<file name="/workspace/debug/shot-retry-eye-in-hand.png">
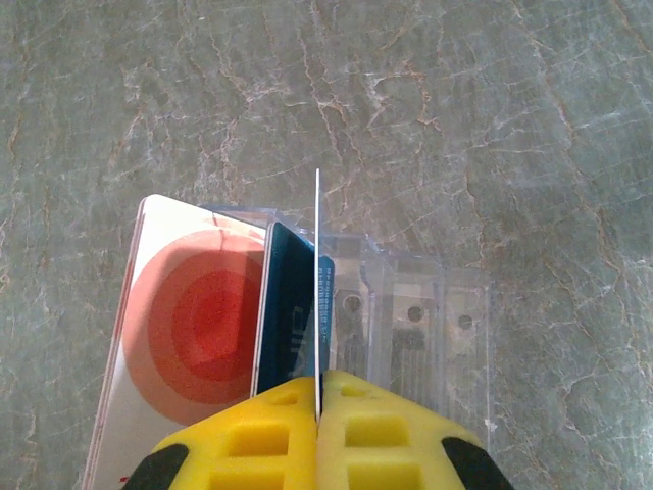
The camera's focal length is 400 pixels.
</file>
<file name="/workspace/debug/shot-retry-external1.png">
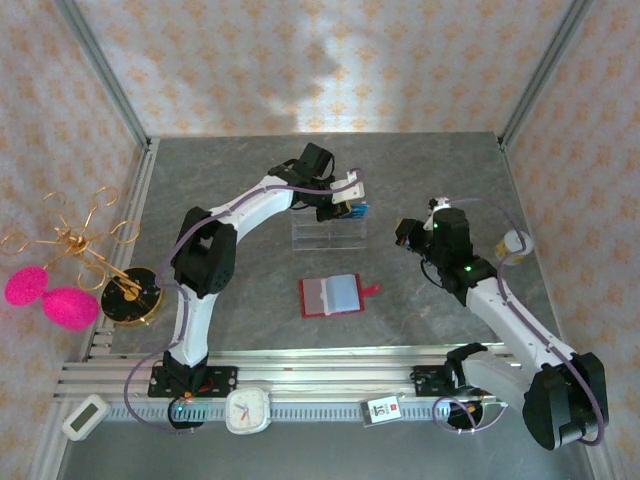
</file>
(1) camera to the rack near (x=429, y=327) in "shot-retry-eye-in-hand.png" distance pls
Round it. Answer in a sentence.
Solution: The distance from the camera to the rack near (x=429, y=327) in "shot-retry-eye-in-hand.png" comes out to 19 cm.
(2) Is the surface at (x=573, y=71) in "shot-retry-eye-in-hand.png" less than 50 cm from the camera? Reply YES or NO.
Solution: YES
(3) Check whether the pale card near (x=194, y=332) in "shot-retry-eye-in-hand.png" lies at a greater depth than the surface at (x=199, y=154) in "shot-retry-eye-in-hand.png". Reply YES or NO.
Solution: NO
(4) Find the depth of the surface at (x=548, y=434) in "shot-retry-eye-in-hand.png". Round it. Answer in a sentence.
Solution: Measured from the camera, the surface at (x=548, y=434) in "shot-retry-eye-in-hand.png" is 17 cm away.
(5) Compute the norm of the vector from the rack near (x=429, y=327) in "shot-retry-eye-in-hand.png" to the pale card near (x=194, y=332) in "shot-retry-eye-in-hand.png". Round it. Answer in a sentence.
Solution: The 3D distance between the rack near (x=429, y=327) in "shot-retry-eye-in-hand.png" and the pale card near (x=194, y=332) in "shot-retry-eye-in-hand.png" comes to 12 cm.
